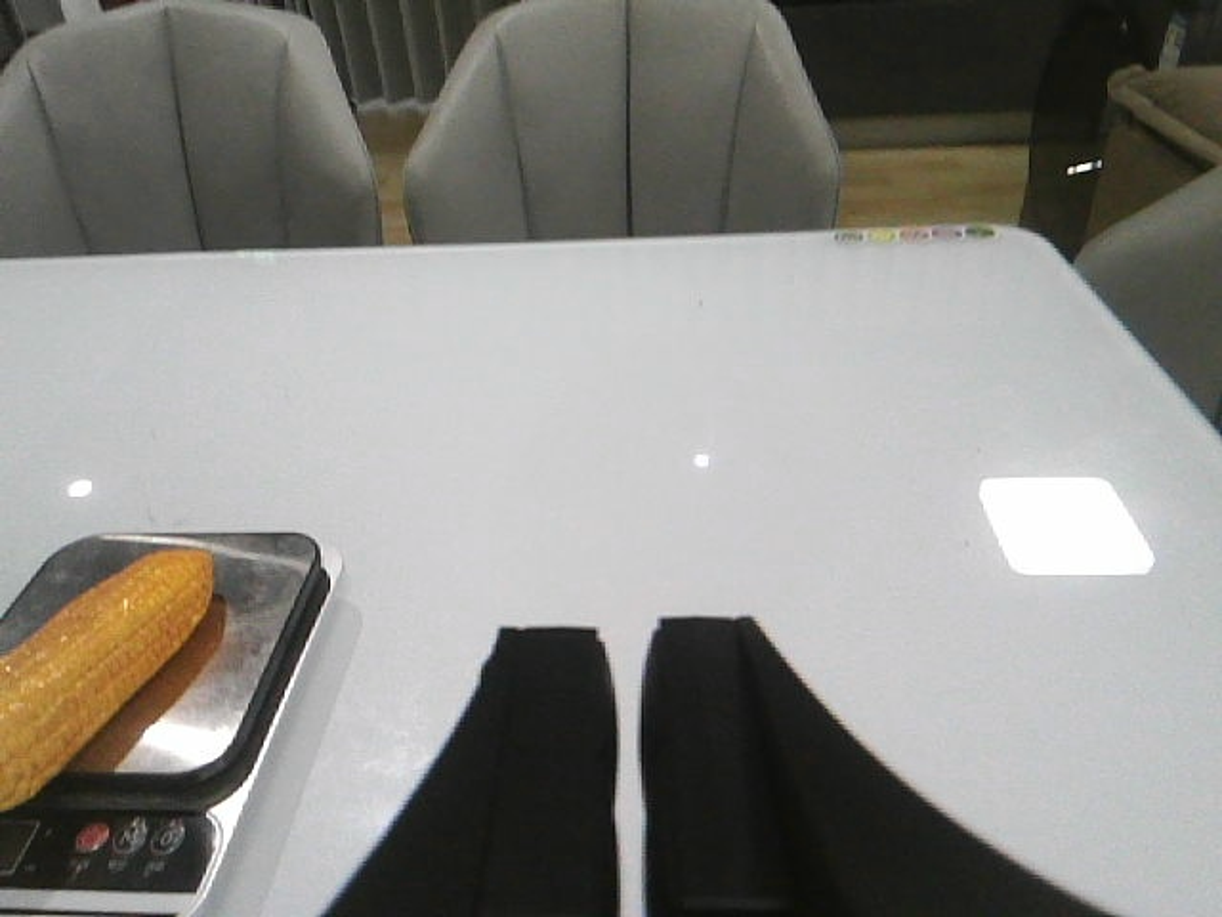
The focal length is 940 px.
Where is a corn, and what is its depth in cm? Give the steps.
Pixel: (107, 640)
Opposite edges: (46, 625), (125, 702)
Size in pixels = sqrt((125 - 46)**2 + (702 - 625)**2) = 110 px
Physical size ~ 4.4 cm
Distance from the camera = focal length * physical size / size in pixels = 940 * 4.4 / 110 = 37.6 cm
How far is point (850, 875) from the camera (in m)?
0.067
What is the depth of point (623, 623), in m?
0.461
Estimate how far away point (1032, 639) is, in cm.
44.0
